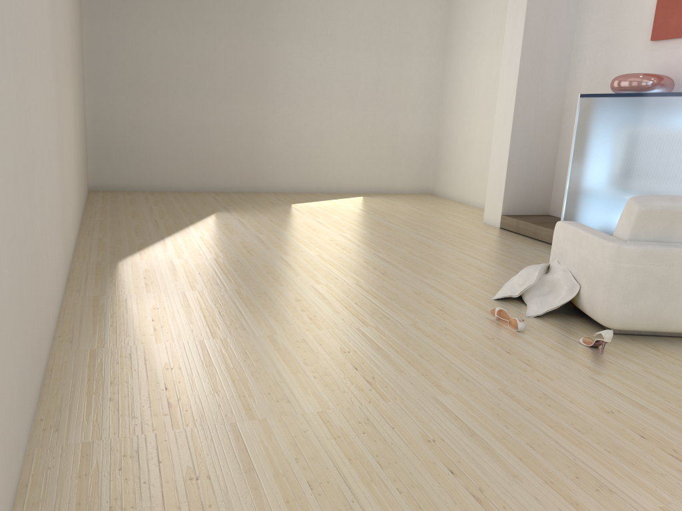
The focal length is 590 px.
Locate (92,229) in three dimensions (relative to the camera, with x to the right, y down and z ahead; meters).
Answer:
(-2.41, -0.26, 5.74)

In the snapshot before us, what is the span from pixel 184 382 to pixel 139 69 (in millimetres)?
6566

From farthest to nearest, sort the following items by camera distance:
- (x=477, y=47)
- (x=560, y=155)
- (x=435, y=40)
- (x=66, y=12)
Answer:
(x=435, y=40) > (x=477, y=47) > (x=560, y=155) > (x=66, y=12)

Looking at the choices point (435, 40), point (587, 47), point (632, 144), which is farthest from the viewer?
point (435, 40)

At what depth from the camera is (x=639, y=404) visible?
2703 mm

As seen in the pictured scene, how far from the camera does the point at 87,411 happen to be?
2357 millimetres

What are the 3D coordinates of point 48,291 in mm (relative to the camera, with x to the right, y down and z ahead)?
(-1440, 179, 2912)

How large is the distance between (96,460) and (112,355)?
0.93m

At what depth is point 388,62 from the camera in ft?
30.5

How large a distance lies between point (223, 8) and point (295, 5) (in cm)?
105

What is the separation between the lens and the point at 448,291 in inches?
171

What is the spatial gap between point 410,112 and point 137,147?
4290 mm

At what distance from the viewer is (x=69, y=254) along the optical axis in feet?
14.1

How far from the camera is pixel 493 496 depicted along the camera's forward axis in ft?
6.46

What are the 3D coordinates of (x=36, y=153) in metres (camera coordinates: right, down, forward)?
(-1.34, -0.45, 2.59)

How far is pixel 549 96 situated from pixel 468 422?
551 centimetres

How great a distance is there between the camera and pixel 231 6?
8297mm

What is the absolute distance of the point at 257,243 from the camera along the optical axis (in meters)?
5.52

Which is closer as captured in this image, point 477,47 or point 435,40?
point 477,47

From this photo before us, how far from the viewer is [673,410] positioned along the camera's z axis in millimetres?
2665

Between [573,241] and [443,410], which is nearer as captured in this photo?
[443,410]

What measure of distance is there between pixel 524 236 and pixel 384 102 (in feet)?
12.5
